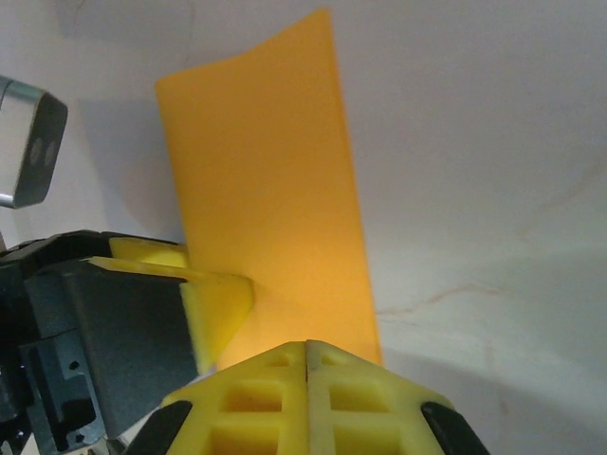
In camera coordinates, pixel (528, 409) has a depth of 3.9 in.
The estimated depth of pixel (167, 191) from the camera is 8.5 in.
Pixel (403, 140) and pixel (484, 157) are 0.9 in apart.
The range from the camera to pixel (403, 140) is 4.2 in.
In this image, the depth of pixel (444, 379) is roughly 4.5 in.
The z-distance from the camera to pixel (484, 157) is 3.6 in.
In this image, the depth of pixel (27, 334) is roughly 4.9 in.
Pixel (389, 184) is at a depth of 4.4 in.
